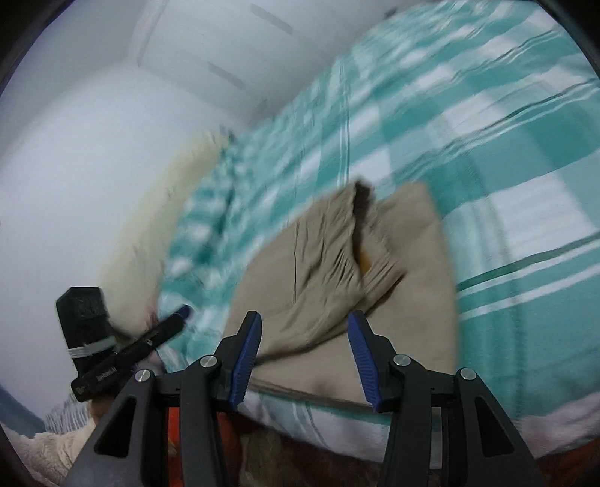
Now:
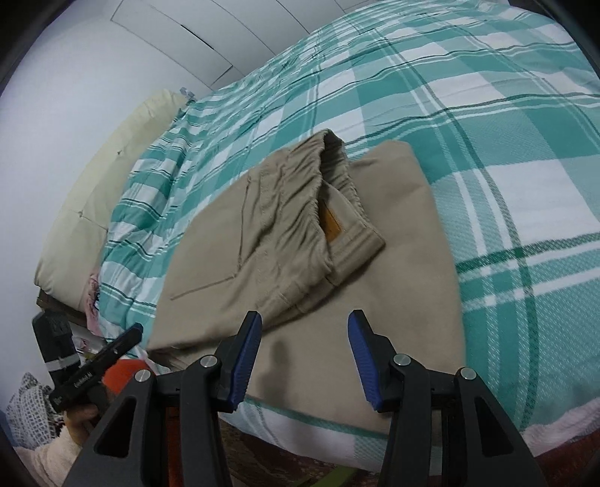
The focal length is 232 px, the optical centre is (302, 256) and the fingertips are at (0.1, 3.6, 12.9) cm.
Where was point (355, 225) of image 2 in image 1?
[381, 259]
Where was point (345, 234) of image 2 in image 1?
[374, 267]
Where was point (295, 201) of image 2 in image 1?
[336, 243]
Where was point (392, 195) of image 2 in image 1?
[411, 232]
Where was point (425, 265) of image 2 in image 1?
[430, 288]
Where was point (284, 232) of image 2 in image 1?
[329, 269]
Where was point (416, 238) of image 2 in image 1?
[426, 266]
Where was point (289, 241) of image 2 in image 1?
[333, 275]
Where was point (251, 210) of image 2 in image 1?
[302, 250]
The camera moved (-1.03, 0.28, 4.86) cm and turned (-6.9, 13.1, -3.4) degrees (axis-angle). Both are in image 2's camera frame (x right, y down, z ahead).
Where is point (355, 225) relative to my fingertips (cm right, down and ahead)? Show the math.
Same point in image 1: (381, 259)
Lens distortion: small
With the camera's turn undone = (381, 259) rotated by (6.9, -13.1, 3.4) degrees = (326, 234)
Shift in x = 326 - 355 = -29 px
Pixels from centre = 326 - 302 = 24 px
Depth = (focal length * move right - pixels from centre * move ahead) / shift = (232 * (-1.03) - 24 * 4.86) / (-29) = (-238.96 - 116.64) / (-29) = -355.6 / (-29) = 12.3 cm
Right of the camera = (x - centre x) * depth / focal length = (355 - 302) * 12.3 / 232 = 2.8 cm
Down from the camera = (y - centre y) * depth / focal length = (225 - 256) * 12.3 / 232 = -1.6 cm
From the fingertips = (right, down, depth) - fingertips = (2.8, -1.6, 12.3) - (0.1, 3.6, 12.9) = (2.7, -5.2, -0.6) cm
Between the fingers? no
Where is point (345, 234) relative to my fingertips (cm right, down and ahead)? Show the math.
Same point in image 1: (374, 267)
Lens distortion: small
With the camera's turn undone = (374, 267) rotated by (6.9, -13.1, 3.4) degrees = (319, 242)
Shift in x = 319 - 345 = -26 px
Pixels from centre = 319 - 302 = 17 px
Depth = (focal length * move right - pixels from centre * move ahead) / shift = (232 * (-1.03) - 17 * 4.86) / (-26) = (-238.96 - 82.62) / (-26) = -321.58 / (-26) = 12.4 cm
Right of the camera = (x - centre x) * depth / focal length = (345 - 302) * 12.4 / 232 = 2.3 cm
Down from the camera = (y - centre y) * depth / focal length = (234 - 256) * 12.4 / 232 = -1.2 cm
From the fingertips = (right, down, depth) - fingertips = (2.3, -1.2, 12.4) - (0.1, 3.6, 12.9) = (2.2, -4.8, -0.5) cm
Between the fingers? no
